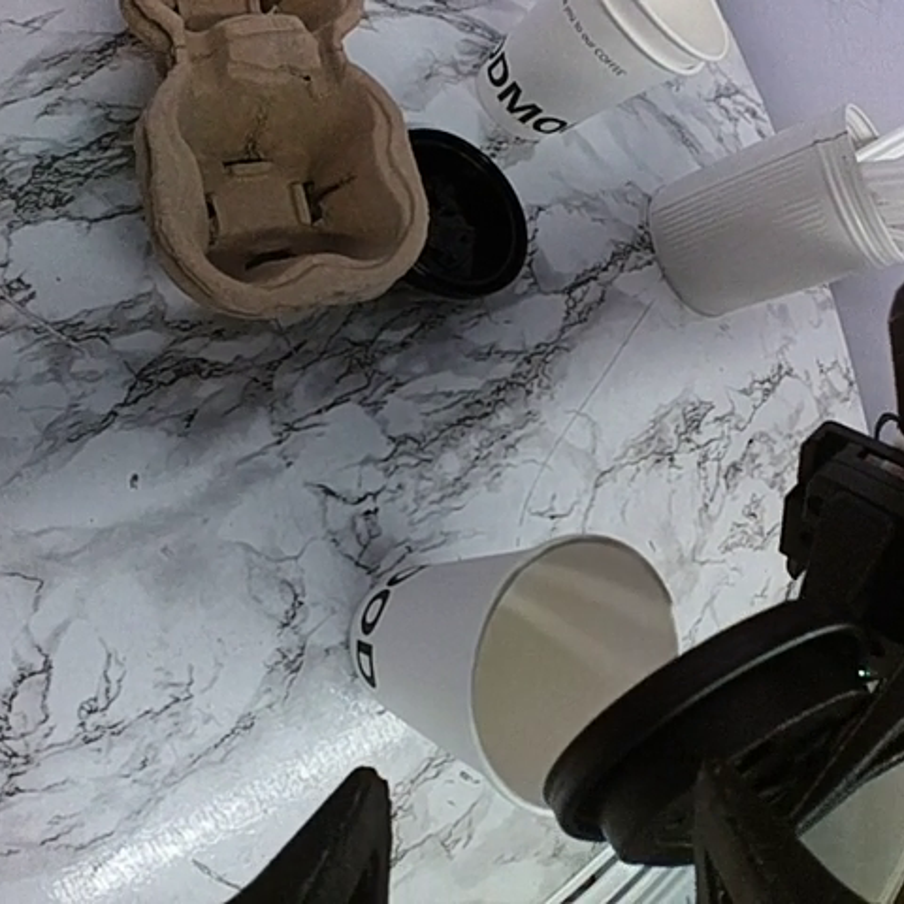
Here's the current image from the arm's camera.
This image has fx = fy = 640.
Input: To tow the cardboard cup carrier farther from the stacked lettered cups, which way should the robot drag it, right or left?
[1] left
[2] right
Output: [1]
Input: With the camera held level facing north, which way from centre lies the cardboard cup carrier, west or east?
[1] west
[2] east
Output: [1]
